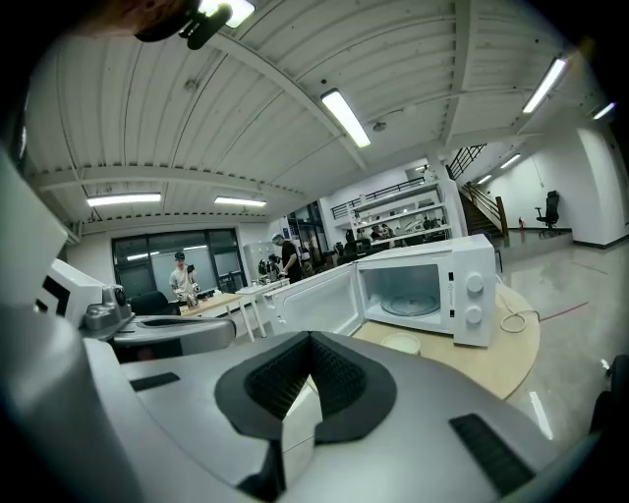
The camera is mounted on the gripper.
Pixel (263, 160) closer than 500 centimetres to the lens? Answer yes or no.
Yes.
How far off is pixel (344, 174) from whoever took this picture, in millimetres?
About 3492 millimetres.
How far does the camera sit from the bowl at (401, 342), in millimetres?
About 336 millimetres.
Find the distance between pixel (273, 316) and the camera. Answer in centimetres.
About 34.8 centimetres.
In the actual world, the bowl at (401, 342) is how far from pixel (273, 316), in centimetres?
About 34.6 centimetres.
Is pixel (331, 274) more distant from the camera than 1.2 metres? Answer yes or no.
No.
